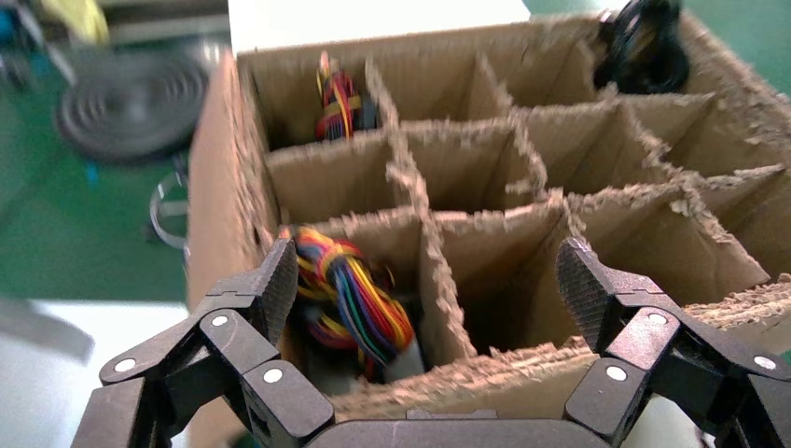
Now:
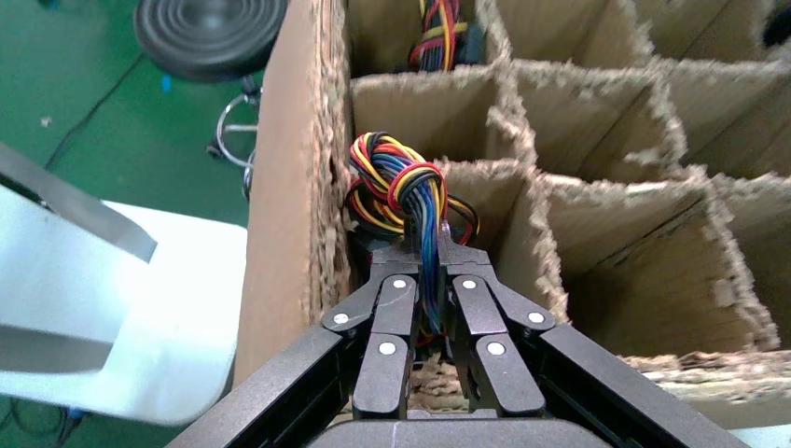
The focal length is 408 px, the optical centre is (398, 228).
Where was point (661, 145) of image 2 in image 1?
[530, 175]
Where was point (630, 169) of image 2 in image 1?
[512, 198]
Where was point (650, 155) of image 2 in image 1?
[523, 185]
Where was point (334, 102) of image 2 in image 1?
[251, 177]
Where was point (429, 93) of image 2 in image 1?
[335, 160]
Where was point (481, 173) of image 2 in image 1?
[384, 221]
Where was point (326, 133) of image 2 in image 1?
[247, 205]
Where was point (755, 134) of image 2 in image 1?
[605, 157]
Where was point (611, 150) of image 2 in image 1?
[498, 184]
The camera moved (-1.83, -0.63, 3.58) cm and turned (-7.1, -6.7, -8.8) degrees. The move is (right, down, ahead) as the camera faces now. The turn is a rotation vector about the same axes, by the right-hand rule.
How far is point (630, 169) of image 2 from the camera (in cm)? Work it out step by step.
Same point in image 1: (512, 198)
Lens distortion: small
Corrected for the turn = (512, 198) rotated by (7.1, 6.7, 8.8) degrees = (575, 167)
Disparity in x = 575 - 630 = -55 px
Pixels from centre = 575 - 398 = 177 px
Depth = (focal length * move right - pixels from centre * move ahead) / disparity = (408 * (-1.83) - 177 * 3.58) / (-55) = (-746.64 - 633.66) / (-55) = -1380.3 / (-55) = 25.1 cm
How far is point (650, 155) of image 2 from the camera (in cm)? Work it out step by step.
Same point in image 1: (523, 185)
Lens distortion: small
Corrected for the turn = (523, 185) rotated by (7.1, 6.7, 8.8) degrees = (590, 155)
Disparity in x = 590 - 650 = -60 px
Pixels from centre = 590 - 398 = 192 px
Depth = (focal length * move right - pixels from centre * move ahead) / disparity = (408 * (-1.83) - 192 * 3.58) / (-60) = (-746.64 - 687.36) / (-60) = -1434 / (-60) = 23.9 cm
